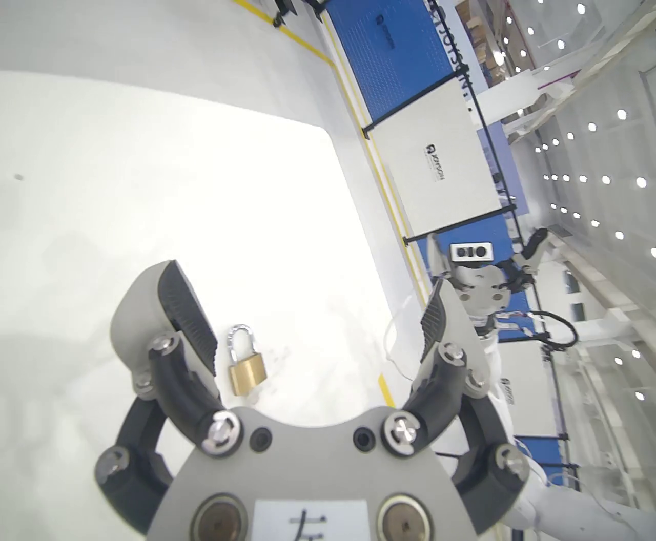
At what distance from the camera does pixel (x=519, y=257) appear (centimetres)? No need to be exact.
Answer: Close to 29 cm.
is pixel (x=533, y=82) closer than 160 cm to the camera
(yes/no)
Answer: no
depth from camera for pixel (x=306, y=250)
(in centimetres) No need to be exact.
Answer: It's about 43 cm away.
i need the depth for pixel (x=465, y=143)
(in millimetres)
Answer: Somewhere near 2258 mm.
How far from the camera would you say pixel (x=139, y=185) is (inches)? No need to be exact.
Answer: Depth: 9 in.
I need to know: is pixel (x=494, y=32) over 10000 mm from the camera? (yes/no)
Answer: no
